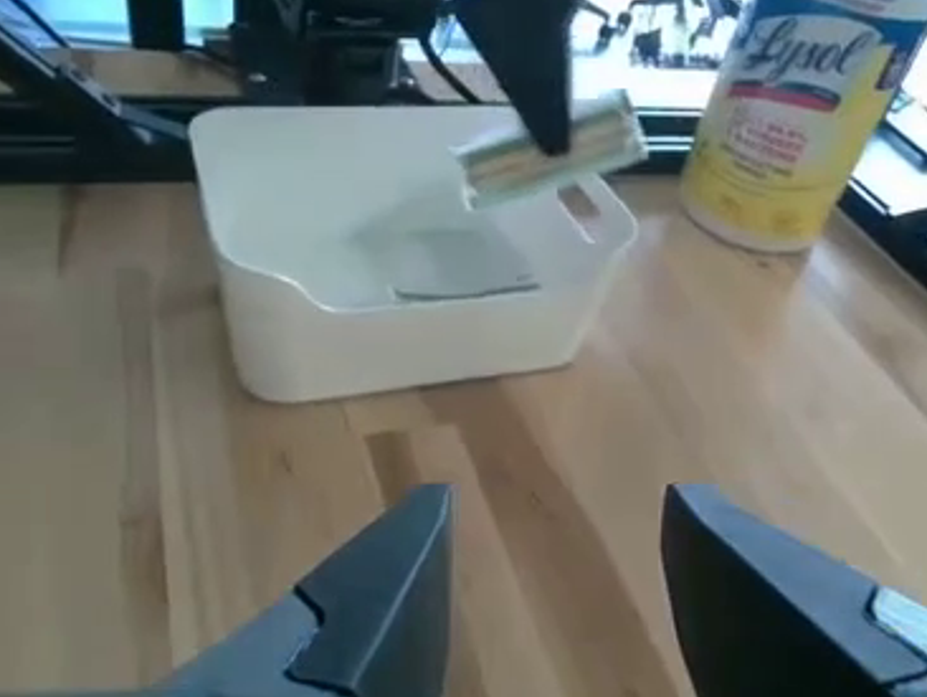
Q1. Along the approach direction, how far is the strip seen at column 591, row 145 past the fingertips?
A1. 0.276 m ahead.

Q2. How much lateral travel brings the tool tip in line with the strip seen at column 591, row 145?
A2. Something like 0.032 m to the right.

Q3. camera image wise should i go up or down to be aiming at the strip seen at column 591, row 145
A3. Up from the camera's view.

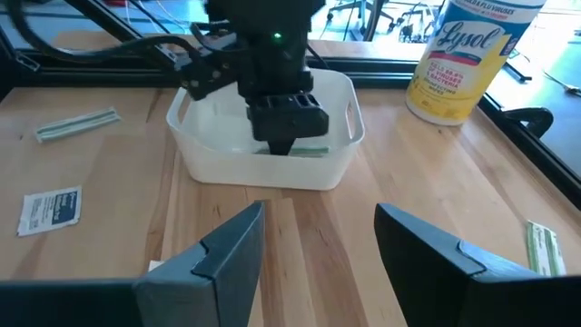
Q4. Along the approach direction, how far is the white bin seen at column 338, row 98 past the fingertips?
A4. 0.309 m ahead.

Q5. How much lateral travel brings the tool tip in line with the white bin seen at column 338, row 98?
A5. Something like 0.045 m to the right.

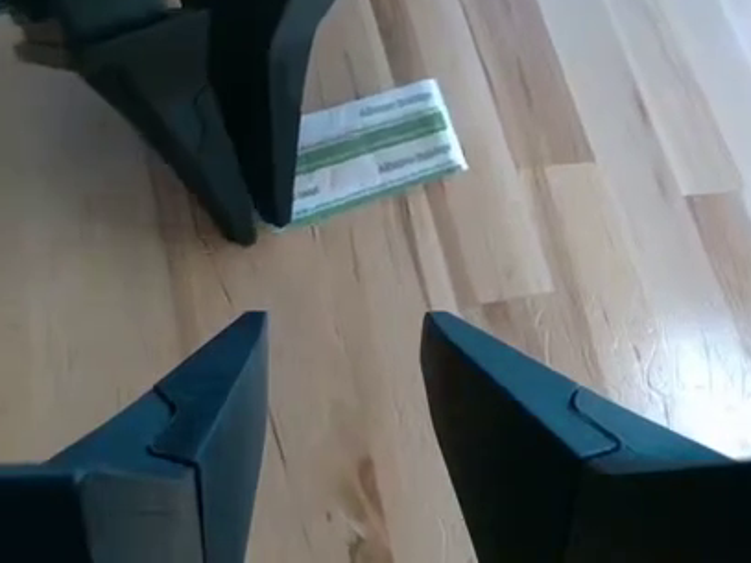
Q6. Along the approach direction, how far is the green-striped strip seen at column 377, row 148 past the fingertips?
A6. 0.115 m ahead.

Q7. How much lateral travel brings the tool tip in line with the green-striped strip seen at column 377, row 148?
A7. Something like 0.017 m to the right.

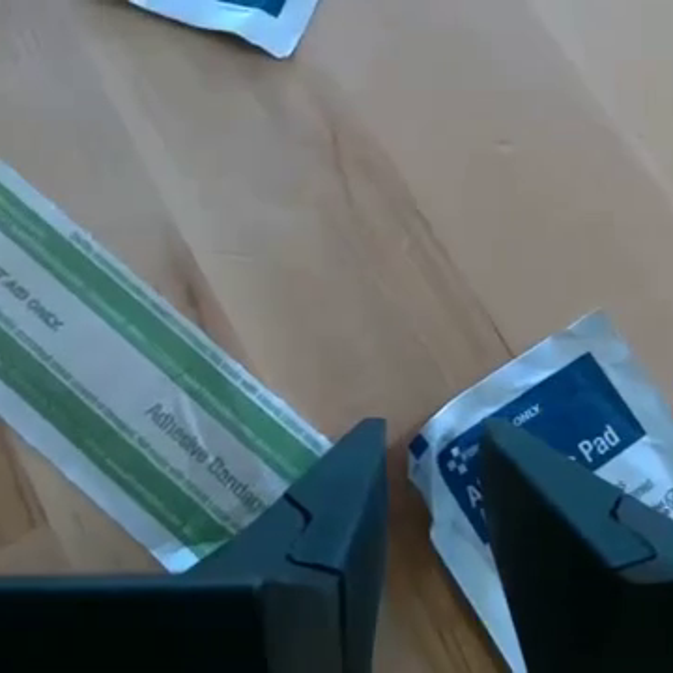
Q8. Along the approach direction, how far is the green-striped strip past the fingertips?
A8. 0.007 m ahead.

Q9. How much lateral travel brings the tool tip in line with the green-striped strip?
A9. Something like 0.065 m to the left.

